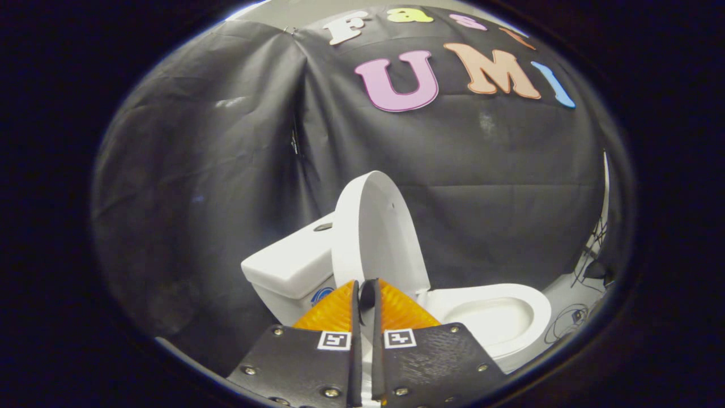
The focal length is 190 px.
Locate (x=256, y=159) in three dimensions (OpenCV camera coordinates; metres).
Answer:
(-0.353, -0.190, 0.495)

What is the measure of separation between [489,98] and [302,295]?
819mm

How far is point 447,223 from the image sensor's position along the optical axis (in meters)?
0.65

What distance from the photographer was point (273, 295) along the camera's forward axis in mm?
198

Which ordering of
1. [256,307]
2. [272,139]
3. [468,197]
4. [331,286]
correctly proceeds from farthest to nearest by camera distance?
[468,197]
[272,139]
[256,307]
[331,286]

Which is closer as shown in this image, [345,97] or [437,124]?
[437,124]

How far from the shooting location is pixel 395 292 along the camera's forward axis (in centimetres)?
11.7

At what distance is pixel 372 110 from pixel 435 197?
46.9 centimetres

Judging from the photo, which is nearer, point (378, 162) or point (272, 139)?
point (272, 139)

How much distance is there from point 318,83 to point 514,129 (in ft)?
2.81

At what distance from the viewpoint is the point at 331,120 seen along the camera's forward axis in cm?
69.9

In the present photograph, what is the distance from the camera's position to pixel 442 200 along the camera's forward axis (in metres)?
0.64

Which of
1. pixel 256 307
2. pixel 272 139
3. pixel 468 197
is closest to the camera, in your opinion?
pixel 256 307

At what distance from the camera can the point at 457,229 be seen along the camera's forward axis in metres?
0.64

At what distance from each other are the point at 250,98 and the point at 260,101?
0.147ft

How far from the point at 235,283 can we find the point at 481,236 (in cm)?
86.8

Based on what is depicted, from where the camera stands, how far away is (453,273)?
2.277 feet

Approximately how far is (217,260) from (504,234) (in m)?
0.98

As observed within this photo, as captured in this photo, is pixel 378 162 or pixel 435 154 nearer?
pixel 435 154

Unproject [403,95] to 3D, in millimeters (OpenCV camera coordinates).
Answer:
(139, -516, 578)

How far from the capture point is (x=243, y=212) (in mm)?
474

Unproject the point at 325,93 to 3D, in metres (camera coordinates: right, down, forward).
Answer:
(-0.189, -0.613, 0.666)

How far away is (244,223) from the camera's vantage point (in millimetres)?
473
